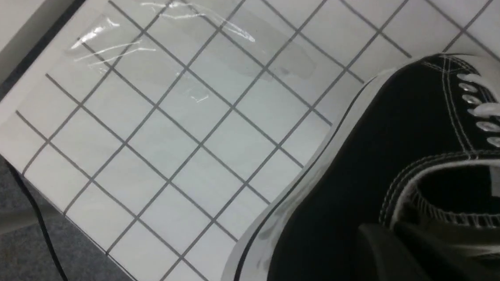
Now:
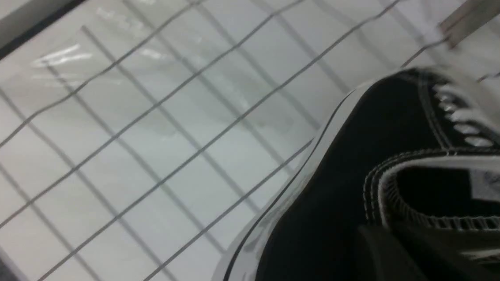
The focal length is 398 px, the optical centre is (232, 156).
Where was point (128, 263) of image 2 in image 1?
[184, 220]
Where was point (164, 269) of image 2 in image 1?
[216, 222]
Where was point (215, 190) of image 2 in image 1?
[253, 143]
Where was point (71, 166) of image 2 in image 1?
[122, 141]
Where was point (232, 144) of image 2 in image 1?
[263, 96]
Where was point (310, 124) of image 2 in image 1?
[338, 63]
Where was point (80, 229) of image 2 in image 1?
[138, 195]
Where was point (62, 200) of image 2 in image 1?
[117, 173]
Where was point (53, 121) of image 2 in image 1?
[97, 102]
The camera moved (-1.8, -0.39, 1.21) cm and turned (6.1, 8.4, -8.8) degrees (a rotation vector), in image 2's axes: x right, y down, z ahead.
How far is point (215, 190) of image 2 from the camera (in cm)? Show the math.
Same point in image 1: (253, 143)
Lens distortion: small
With the camera's turn undone = (253, 143) rotated by (-6.1, -8.4, 8.8) degrees = (193, 184)
Parallax in x = 193 - 215 = -22 px
Pixels from centre = 193 - 232 = -39 px
Depth = (focal length * move right - pixels from centre * move ahead) / parallax = (398 * (-1.8) - (-39) * 1.21) / (-22) = (-716.4 - (-47.19)) / (-22) = -669.21 / (-22) = 30.4 cm
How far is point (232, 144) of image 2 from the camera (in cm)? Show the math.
Same point in image 1: (263, 96)
Lens distortion: small
With the camera's turn undone = (263, 96) rotated by (-6.1, -8.4, 8.8) degrees = (210, 140)
Parallax in x = 210 - 232 = -22 px
Pixels from centre = 210 - 232 = -22 px
Depth = (focal length * move right - pixels from centre * move ahead) / parallax = (398 * (-1.8) - (-22) * 1.21) / (-22) = (-716.4 - (-26.62)) / (-22) = -689.78 / (-22) = 31.4 cm
